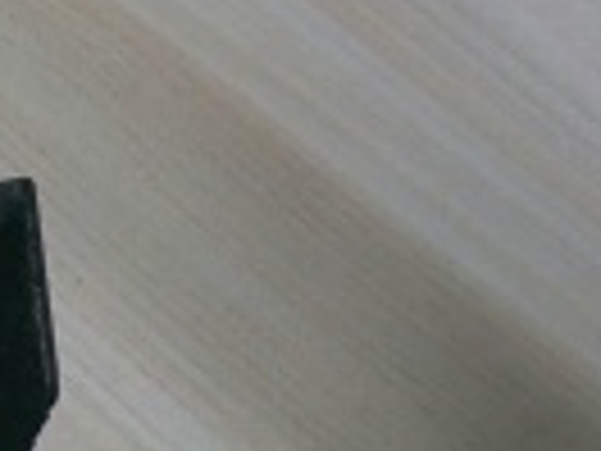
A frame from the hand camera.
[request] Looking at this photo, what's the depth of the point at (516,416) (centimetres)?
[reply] 15.3cm
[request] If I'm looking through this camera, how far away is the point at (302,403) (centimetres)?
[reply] 15.8cm
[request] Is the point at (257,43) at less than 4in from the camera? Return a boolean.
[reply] false
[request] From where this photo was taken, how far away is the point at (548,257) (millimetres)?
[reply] 157mm
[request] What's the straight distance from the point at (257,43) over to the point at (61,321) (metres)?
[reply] 0.056m
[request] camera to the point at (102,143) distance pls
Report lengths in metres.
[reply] 0.171m
